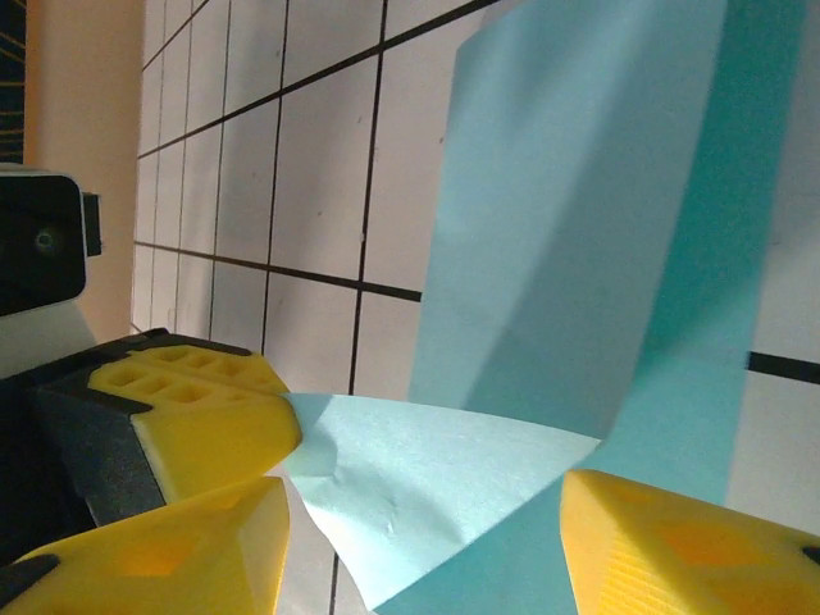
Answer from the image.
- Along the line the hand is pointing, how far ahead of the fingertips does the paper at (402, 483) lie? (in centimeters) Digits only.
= 2.8
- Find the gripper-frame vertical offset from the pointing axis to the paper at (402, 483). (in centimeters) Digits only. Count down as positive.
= 2.4
